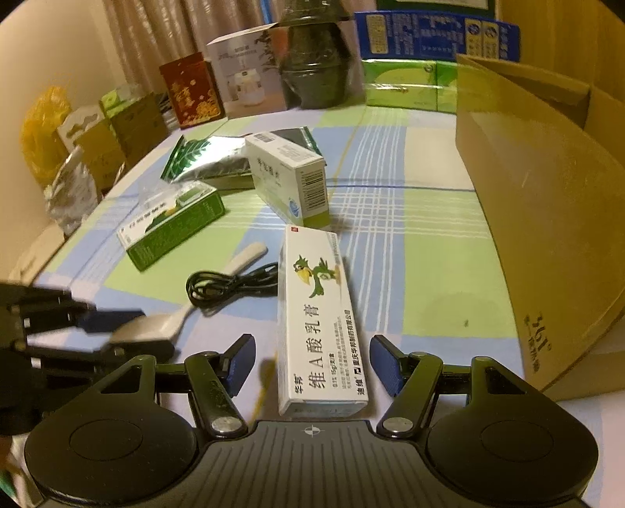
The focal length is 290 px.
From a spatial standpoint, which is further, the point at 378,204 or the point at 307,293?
the point at 378,204

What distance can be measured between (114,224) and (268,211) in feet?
0.787

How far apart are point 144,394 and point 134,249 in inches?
8.92

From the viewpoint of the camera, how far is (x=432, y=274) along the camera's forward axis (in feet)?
0.662

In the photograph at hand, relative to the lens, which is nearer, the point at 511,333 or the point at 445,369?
the point at 445,369

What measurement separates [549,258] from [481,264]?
0.279ft

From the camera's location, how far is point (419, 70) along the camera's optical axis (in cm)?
37.8

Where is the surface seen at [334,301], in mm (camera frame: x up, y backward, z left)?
(-17, -168, -13)

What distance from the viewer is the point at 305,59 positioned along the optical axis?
41.3 cm

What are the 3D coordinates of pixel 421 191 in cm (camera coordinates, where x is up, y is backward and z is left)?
(8.0, -27.4, -11.1)

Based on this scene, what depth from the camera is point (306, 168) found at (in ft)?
0.670

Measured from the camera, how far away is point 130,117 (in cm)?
93.2

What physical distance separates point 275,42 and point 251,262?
0.439 m

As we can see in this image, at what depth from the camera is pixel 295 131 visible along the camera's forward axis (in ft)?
1.170

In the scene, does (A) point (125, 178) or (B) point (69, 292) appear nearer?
(B) point (69, 292)

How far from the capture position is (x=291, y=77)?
1.448 ft

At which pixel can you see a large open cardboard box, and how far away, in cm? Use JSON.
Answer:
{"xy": [547, 195], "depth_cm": 11.3}

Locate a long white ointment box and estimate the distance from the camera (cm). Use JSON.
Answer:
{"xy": [320, 320], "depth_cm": 15.6}

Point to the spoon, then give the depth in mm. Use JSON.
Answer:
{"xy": [156, 324], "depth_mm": 194}

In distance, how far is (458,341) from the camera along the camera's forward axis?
162 millimetres
